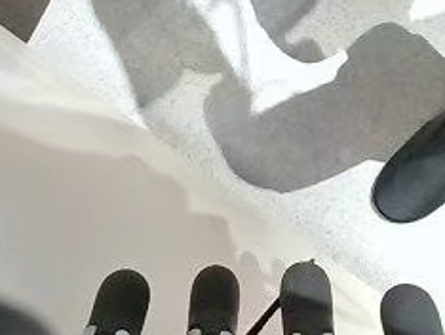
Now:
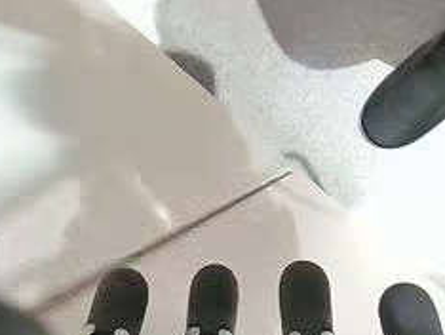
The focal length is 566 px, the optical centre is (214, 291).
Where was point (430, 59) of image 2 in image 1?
[439, 136]
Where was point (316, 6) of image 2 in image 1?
[318, 96]
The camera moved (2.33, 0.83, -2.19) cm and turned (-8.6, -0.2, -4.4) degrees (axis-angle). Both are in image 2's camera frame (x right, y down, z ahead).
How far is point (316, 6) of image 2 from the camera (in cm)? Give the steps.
In image 1: (318, 96)
Lens distortion: small
Corrected for the turn = (318, 96) rotated by (8.6, 0.2, 4.4) degrees = (346, 4)
Parallax in x = 346 - 316 = 30 px
Pixels from centre = 346 - 214 = 132 px
Depth = (focal length × move right - pixels from centre × move ahead) / parallax = (566 × 2.33 - 132 × (-2.19)) / 30 = (1318.78 - (-289.08)) / 30 = 1607.86 / 30 = 53.6 cm
